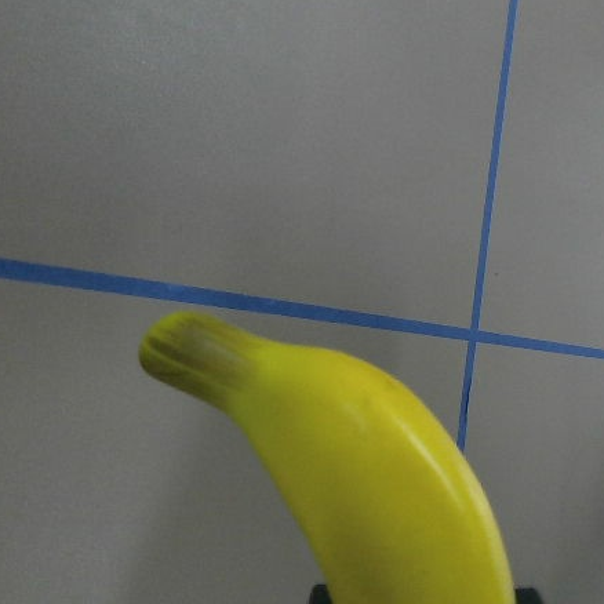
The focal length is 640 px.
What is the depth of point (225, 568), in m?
0.399
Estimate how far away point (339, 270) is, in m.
0.454
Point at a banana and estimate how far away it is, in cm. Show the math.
Location: (388, 504)
Endpoints: (287, 502), (416, 396)
Apparent size = sqrt((416 - 287)^2 + (502 - 396)^2) = 167 px
Real size ≈ 3.5 cm
Depth = focal length * real size / apparent size = 640 * 3.5 / 167 = 13.4 cm
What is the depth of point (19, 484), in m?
0.324
